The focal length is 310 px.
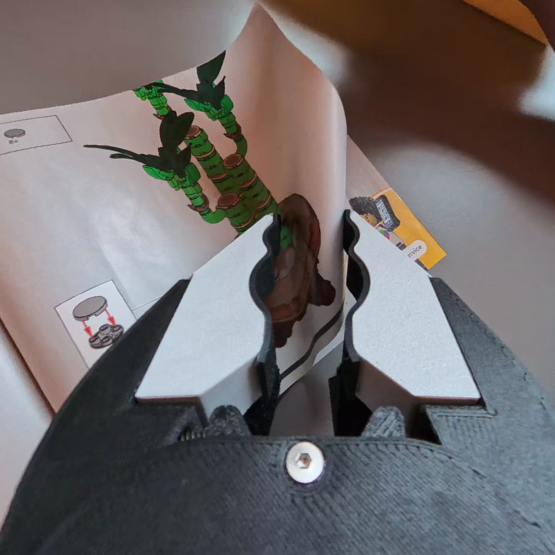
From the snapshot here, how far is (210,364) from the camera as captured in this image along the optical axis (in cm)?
7.5

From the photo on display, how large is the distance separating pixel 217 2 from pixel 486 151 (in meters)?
0.20

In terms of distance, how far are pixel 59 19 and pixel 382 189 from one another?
0.21m

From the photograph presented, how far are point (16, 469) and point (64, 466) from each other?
3.90 inches

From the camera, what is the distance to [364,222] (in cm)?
11.7

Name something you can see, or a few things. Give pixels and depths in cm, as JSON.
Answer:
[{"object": "page", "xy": [304, 120], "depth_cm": 14.7}, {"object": "instruction booklet", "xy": [41, 234], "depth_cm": 15.3}]

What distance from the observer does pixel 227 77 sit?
0.18 m

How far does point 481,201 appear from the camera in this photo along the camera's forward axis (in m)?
0.18

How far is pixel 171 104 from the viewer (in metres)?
0.17

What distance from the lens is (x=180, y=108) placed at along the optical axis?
17.4 centimetres

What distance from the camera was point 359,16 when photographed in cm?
20.2

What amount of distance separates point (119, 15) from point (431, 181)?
213mm

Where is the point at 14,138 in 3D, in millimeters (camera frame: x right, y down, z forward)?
(-125, -70, 162)

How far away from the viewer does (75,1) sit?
18.4 centimetres

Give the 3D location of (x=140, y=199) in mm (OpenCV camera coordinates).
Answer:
(-66, -40, 161)
